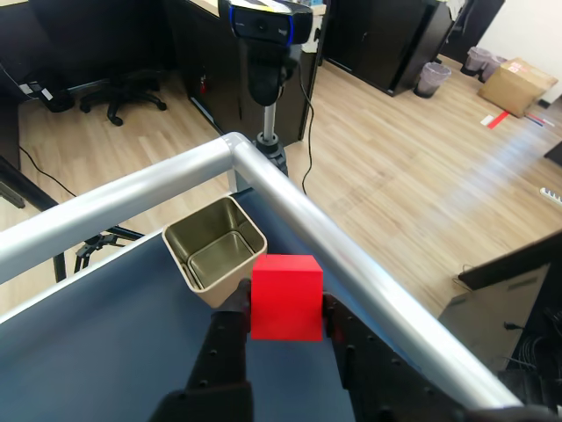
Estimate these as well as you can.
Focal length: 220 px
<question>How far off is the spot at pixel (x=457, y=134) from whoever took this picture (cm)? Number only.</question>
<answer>147</answer>
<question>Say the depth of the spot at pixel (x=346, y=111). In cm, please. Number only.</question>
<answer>153</answer>
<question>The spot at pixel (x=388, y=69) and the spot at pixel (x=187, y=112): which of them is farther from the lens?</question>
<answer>spot at pixel (x=388, y=69)</answer>
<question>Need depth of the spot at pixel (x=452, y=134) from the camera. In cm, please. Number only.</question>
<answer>146</answer>
